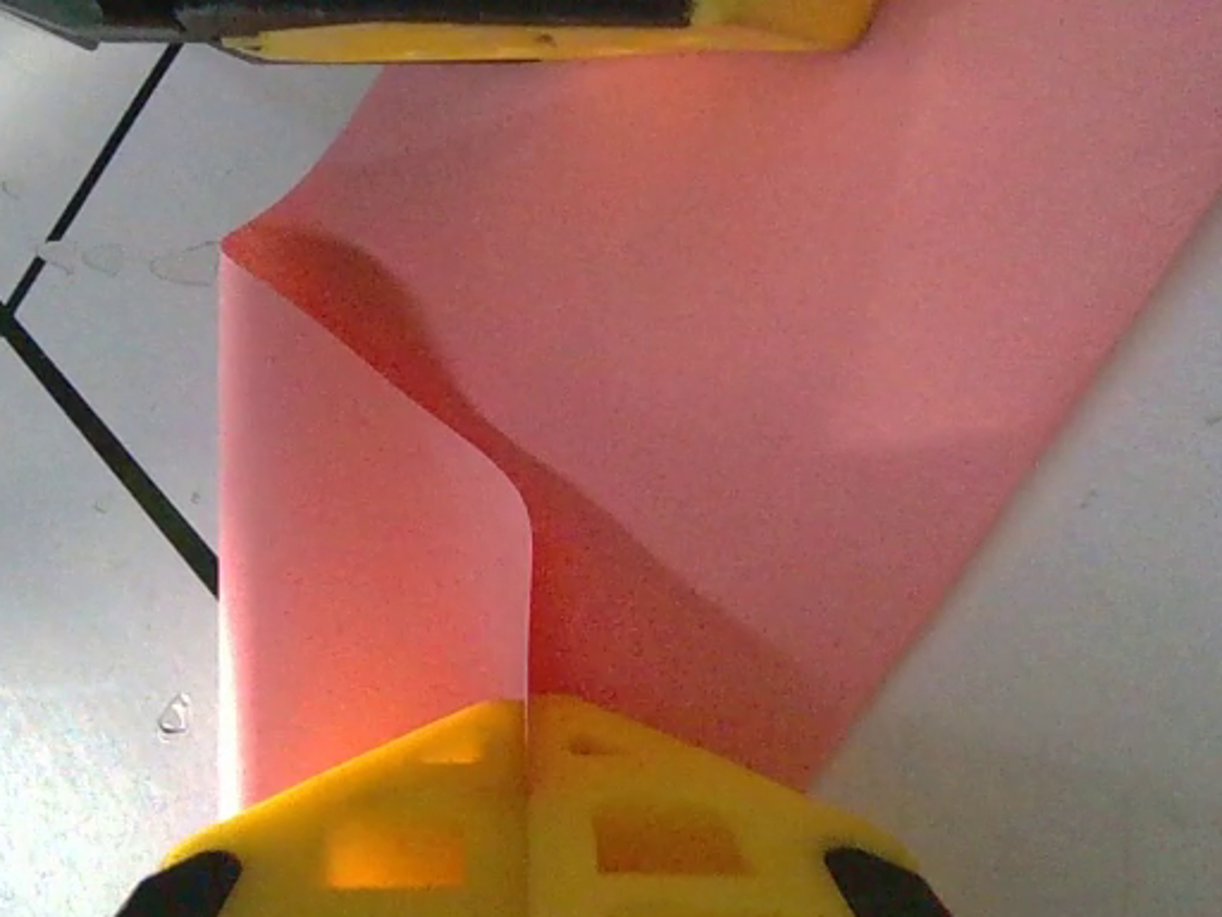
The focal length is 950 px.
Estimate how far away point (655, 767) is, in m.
0.074
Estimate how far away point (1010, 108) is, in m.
0.091
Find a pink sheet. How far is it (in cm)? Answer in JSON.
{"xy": [767, 316], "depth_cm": 9.8}
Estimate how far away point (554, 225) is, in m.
0.113
